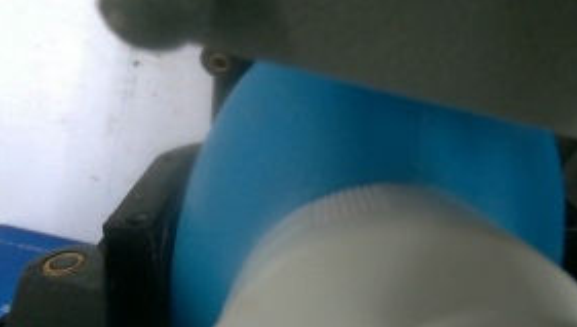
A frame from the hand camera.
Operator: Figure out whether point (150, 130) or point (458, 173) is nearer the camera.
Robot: point (458, 173)
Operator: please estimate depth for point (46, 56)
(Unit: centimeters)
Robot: 31.7 cm
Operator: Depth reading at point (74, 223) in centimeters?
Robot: 34.9 cm
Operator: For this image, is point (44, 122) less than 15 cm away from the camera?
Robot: no
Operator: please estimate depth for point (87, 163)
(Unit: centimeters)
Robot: 33.7 cm
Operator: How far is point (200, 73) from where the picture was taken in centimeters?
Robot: 31.8 cm
